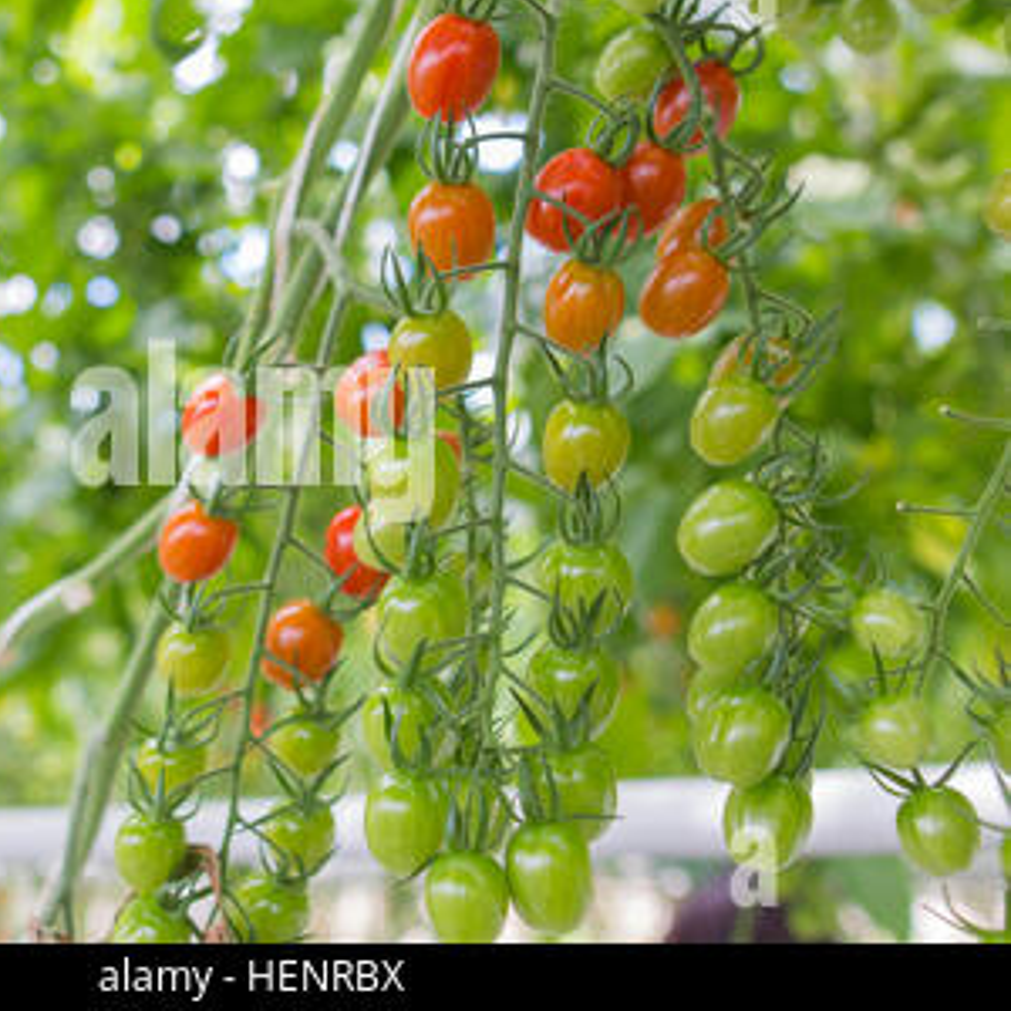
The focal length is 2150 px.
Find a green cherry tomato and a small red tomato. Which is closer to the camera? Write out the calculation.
Green cherry tomato: pixel (550, 874), depth ~ 57.8 cm
Small red tomato: pixel (453, 65), depth ~ 64.4 cm
Compare the depths: 57.8 < 64.4
Closer: green cherry tomato
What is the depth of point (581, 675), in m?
0.61
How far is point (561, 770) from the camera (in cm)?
61.0
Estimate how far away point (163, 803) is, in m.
0.68
